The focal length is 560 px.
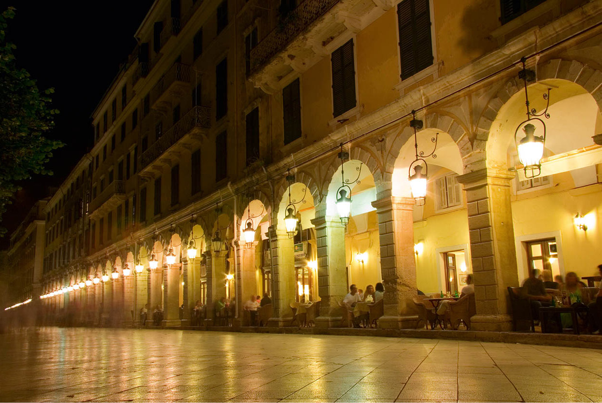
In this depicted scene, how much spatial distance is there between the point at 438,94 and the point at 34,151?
10484mm

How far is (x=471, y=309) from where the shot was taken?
11297 mm

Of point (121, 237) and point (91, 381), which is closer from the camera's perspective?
point (91, 381)

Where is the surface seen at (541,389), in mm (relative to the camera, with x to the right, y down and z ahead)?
(2163, 1693, 5008)

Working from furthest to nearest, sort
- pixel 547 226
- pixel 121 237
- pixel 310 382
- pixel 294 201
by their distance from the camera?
pixel 121 237, pixel 294 201, pixel 547 226, pixel 310 382

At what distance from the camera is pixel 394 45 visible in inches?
523

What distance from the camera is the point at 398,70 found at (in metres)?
13.1

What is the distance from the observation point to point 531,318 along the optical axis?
10023 mm

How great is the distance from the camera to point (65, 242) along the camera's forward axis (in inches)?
2106

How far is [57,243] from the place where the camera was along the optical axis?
2312 inches

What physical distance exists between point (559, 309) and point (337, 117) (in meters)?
7.87

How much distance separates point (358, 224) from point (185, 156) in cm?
948

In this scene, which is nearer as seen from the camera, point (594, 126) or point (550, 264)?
point (594, 126)

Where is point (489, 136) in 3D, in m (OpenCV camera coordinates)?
(3.61, -1.26, 10.68)

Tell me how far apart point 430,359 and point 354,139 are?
7805 mm

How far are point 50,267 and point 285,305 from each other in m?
51.4

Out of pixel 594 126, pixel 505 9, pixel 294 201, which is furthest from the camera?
pixel 294 201

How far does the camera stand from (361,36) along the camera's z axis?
14469 mm

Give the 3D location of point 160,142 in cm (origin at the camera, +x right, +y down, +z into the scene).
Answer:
(-682, -287, 2695)

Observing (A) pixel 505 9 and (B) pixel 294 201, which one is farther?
(B) pixel 294 201

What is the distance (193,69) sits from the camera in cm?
2494

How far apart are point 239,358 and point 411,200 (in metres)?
6.12

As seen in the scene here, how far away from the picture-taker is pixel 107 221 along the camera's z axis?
128 feet
